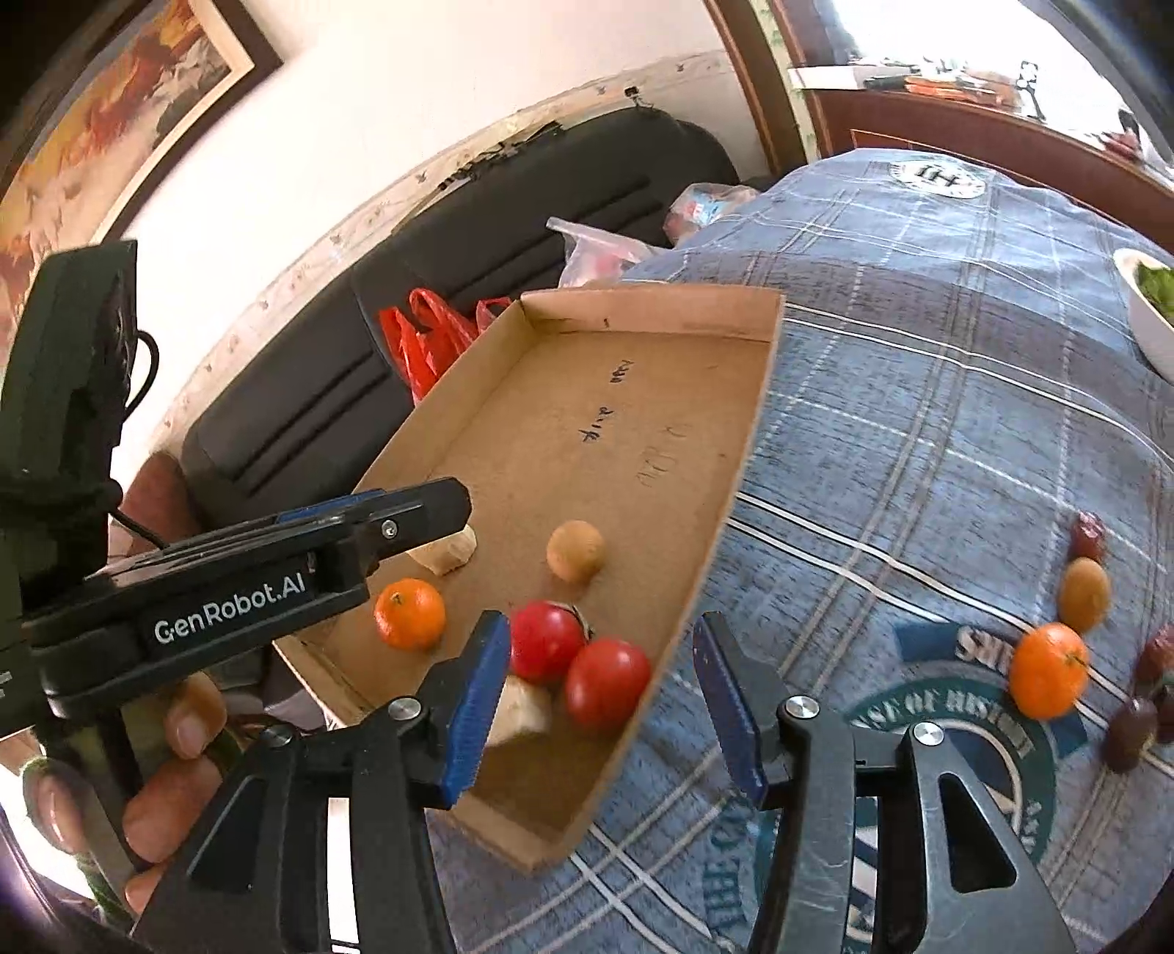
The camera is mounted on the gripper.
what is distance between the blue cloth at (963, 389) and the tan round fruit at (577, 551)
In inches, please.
8.7in
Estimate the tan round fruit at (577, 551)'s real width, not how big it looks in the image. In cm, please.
2.5cm
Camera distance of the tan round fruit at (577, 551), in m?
0.188m
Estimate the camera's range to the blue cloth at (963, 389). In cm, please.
17.8cm
